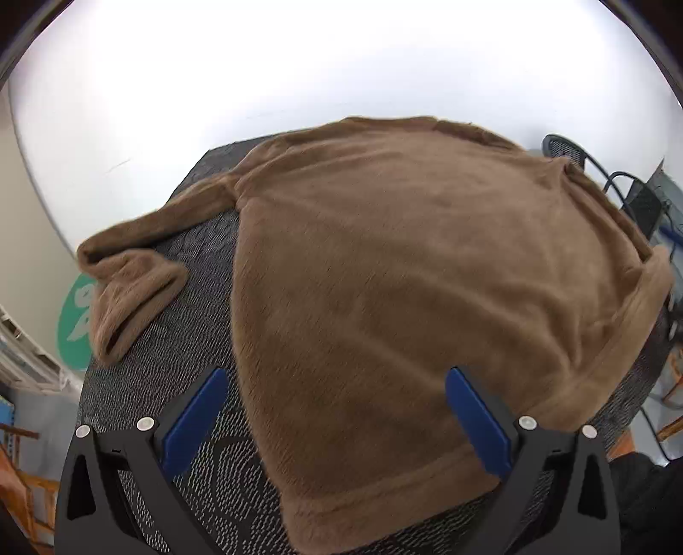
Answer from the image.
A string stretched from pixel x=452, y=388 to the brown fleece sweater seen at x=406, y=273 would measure 9.5 cm.
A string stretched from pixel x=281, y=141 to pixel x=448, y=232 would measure 32.9 cm.
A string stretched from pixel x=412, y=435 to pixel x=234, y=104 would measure 69.0 cm.
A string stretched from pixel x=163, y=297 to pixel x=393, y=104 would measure 67.7 cm.
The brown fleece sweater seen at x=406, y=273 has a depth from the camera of 17.7 cm.
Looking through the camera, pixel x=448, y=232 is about 20.7 cm away.
